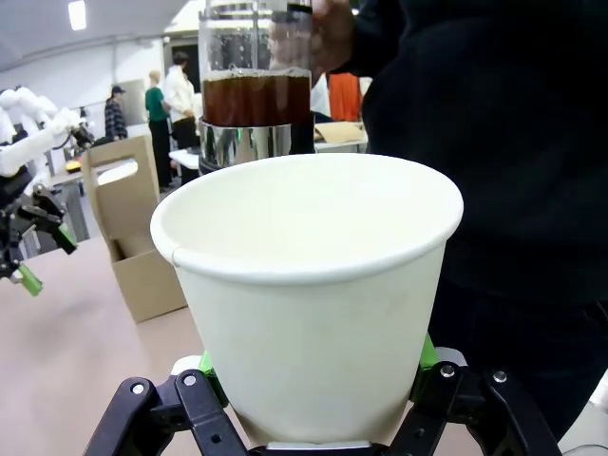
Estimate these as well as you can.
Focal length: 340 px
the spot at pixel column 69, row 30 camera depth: 373.6 cm
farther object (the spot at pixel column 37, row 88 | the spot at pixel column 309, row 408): The spot at pixel column 37, row 88
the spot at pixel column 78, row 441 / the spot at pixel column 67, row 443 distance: 1.3 cm
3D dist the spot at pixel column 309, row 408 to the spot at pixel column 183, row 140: 423.1 cm
